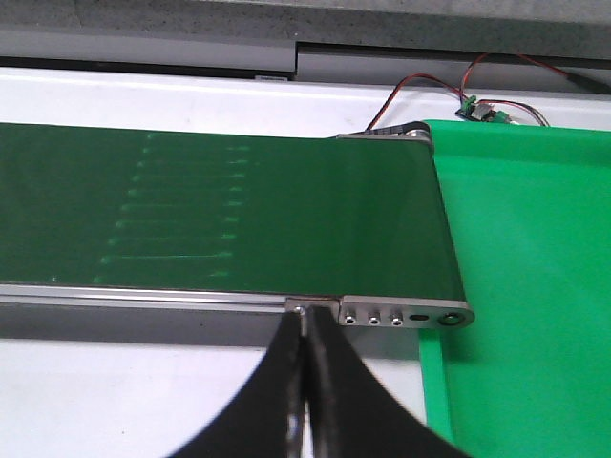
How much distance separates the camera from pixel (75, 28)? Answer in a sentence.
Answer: From where the picture was taken, pixel (75, 28) is about 498 millimetres away.
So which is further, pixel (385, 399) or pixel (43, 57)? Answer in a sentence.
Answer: Depth comparison of pixel (385, 399) and pixel (43, 57): the farther is pixel (43, 57).
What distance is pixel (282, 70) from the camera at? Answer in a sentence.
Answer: The z-distance from the camera to pixel (282, 70) is 551 millimetres.
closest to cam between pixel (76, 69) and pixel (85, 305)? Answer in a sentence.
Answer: In this photo, of pixel (76, 69) and pixel (85, 305), the one closer to the camera is pixel (85, 305).
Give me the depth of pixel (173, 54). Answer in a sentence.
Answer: The camera's distance to pixel (173, 54) comes out to 535 millimetres.
